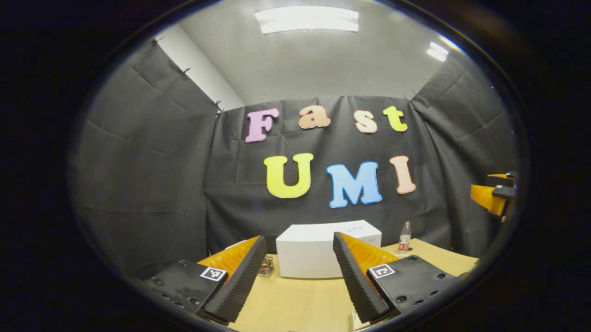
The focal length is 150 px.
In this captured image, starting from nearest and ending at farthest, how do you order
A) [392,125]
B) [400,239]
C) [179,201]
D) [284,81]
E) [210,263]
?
[210,263] → [400,239] → [179,201] → [392,125] → [284,81]

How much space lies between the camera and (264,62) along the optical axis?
175.0 centimetres

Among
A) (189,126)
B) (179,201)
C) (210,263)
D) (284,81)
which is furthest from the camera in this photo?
(284,81)

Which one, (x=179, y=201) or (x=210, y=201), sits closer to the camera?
(x=179, y=201)

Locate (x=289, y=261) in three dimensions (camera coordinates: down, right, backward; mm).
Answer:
(450, -26, -517)

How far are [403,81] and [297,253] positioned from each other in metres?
3.093

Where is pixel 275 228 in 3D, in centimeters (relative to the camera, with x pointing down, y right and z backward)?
(44.2, -12.9, -88.5)

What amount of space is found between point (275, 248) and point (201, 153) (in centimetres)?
98.1

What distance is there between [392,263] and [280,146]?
1059 mm

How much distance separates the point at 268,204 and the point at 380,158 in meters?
0.882

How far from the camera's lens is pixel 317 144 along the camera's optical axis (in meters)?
1.043

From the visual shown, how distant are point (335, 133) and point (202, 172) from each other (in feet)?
3.551

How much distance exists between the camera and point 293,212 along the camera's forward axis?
919mm

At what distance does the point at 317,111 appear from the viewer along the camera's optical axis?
1129 millimetres

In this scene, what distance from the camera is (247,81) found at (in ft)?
6.925

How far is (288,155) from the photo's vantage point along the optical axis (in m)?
1.036

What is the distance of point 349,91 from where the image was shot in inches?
88.01

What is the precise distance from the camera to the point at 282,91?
236.4cm

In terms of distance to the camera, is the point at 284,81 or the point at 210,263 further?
the point at 284,81

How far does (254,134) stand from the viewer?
1135 mm

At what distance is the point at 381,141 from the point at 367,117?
25.8 cm

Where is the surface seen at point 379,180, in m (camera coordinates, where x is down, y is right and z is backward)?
(0.089, 0.589, -0.914)

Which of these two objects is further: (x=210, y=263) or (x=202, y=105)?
(x=202, y=105)
